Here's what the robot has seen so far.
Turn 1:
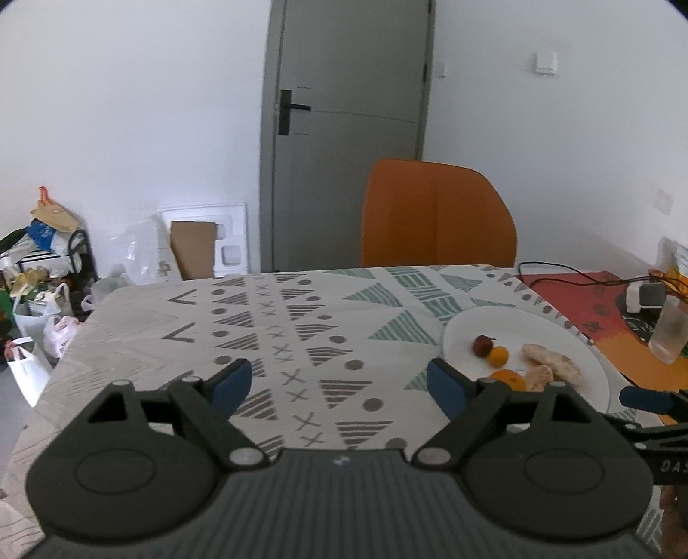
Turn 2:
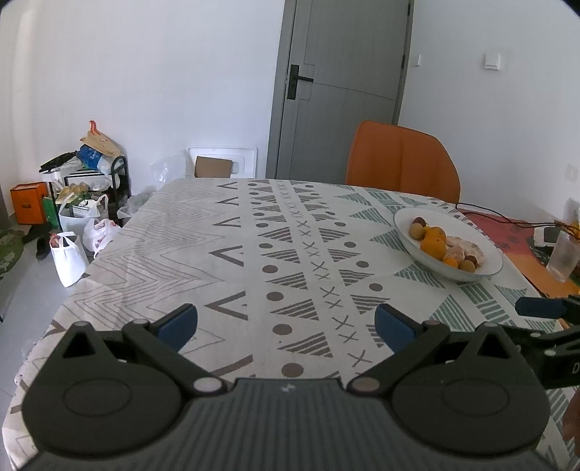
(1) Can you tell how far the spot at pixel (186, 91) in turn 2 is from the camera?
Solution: 144.3 centimeters
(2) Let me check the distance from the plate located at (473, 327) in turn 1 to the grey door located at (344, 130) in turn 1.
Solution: 144.0 centimeters
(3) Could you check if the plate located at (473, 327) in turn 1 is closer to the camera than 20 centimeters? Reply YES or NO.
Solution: NO
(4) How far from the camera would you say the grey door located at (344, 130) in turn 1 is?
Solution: 150.1 centimeters
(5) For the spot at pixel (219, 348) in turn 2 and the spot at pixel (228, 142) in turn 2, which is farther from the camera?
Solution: The spot at pixel (228, 142) in turn 2
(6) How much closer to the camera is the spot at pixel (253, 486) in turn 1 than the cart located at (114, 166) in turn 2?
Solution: 139.1 centimeters
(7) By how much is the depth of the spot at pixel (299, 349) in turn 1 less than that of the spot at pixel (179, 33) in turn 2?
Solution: 89.2 centimeters
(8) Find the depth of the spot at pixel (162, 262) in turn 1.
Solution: 135.1 centimeters
